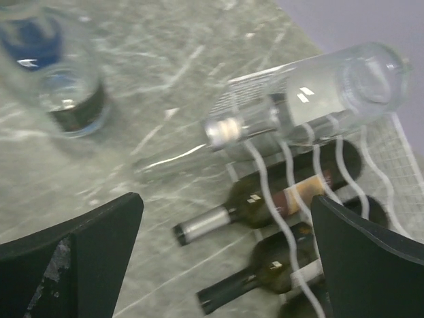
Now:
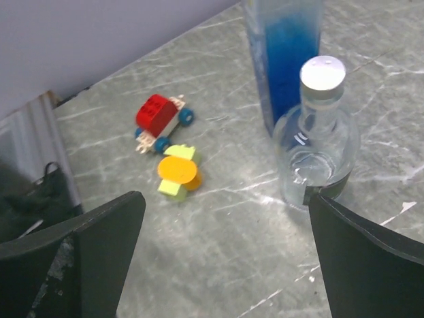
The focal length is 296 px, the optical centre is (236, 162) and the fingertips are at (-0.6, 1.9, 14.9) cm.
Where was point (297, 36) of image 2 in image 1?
out of view
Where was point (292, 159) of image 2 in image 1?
[34, 84]
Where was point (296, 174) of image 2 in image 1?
[46, 101]
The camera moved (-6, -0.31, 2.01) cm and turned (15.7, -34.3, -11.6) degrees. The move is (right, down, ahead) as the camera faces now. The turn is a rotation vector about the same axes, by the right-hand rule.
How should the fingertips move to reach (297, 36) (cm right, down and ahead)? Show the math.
Same point in image 1: out of view, so can't triangulate
Depth by eye ≈ 27.6 cm
Right of the camera = (x − centre x) × depth / focal length = (297 − 236) × 27.6 / 296 = 5.7 cm
Down from the camera = (y − centre y) × depth / focal length = (36 − 162) × 27.6 / 296 = -11.7 cm
Offset = (right, down, depth) − fingertips = (5.7, -11.7, 27.6) − (-0.6, 1.9, 14.9) = (6.3, -13.6, 12.7) cm
Between the fingers? no
